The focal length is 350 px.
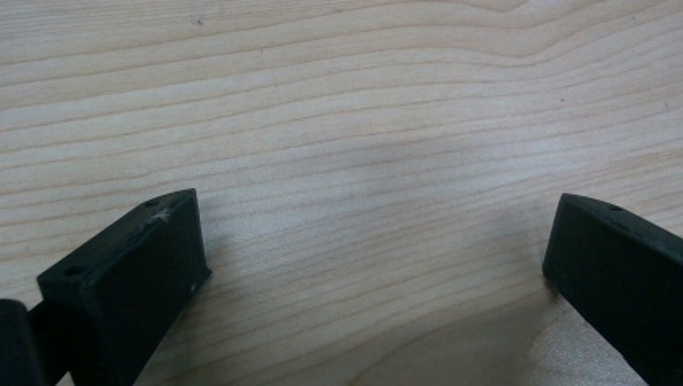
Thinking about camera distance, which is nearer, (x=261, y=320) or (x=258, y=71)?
(x=261, y=320)

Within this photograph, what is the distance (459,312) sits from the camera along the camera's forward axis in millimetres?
96

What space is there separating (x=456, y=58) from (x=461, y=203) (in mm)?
58

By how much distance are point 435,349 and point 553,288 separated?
3.8cm

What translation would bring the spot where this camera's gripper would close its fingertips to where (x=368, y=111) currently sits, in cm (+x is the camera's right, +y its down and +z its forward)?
(0.0, -3.6, 0.7)

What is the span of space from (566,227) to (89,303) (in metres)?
0.095

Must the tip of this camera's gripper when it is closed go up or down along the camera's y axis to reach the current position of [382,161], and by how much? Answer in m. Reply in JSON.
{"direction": "up", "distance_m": 0.018}

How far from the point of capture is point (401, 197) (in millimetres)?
109

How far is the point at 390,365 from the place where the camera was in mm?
91

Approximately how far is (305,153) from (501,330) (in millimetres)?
77

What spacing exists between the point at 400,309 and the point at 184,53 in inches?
4.68

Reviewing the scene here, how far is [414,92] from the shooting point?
0.406 feet

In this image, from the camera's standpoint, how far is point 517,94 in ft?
0.405

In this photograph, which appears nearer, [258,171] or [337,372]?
[337,372]

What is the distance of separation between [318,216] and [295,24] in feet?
0.263

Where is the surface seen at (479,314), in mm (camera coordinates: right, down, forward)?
(38, 33, 96)

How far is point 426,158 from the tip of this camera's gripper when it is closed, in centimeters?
2.6

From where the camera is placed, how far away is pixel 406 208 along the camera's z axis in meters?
0.107

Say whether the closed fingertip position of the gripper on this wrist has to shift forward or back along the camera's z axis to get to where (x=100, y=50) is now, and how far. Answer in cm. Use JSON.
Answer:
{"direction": "forward", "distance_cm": 1.9}

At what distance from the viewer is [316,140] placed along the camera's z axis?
116mm

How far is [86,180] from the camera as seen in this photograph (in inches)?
4.37

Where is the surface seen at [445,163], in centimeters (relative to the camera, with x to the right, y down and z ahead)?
(3.3, -1.0, 11.3)

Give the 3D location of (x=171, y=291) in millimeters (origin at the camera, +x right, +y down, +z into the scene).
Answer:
(-36, 21, 73)

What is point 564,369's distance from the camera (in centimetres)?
9.1
